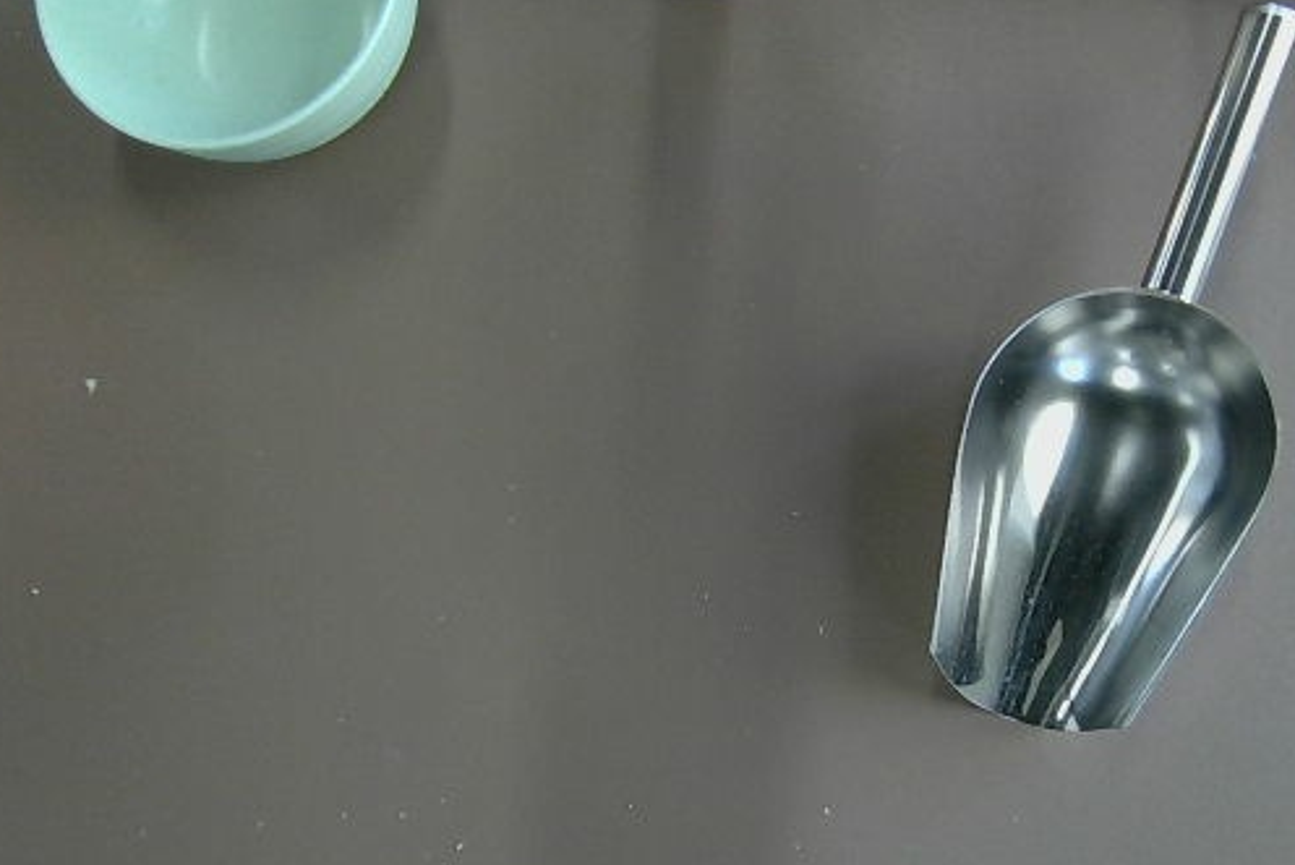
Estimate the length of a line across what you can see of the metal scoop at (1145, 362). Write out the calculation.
Real size ≈ 8.3 cm
Opposite edges: (1041, 310), (1275, 427)
Size in the image = sqrt((1275 - 1041)^2 + (427 - 310)^2) = 262 px
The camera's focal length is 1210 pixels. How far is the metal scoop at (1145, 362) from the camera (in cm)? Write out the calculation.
Distance = focal length * real size / size in the image = 1210 * 8.3 / 262 = 38.3 cm
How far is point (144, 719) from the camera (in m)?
0.456
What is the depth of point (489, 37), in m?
0.462
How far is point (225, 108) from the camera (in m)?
0.453
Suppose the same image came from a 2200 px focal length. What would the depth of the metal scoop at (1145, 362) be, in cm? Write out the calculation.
Distance = focal length * real size / size in the image = 2200 * 8.3 / 262 = 69.7 cm
